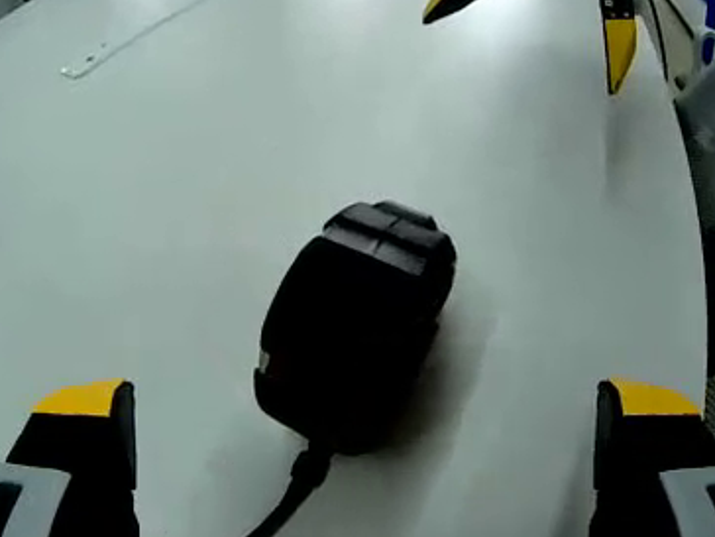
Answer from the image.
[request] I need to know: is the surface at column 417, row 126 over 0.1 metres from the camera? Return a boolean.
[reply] True
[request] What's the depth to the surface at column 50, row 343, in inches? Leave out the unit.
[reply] 7.6
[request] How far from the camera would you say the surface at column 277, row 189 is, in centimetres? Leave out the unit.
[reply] 25.5
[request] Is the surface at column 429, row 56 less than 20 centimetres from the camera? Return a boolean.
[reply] False
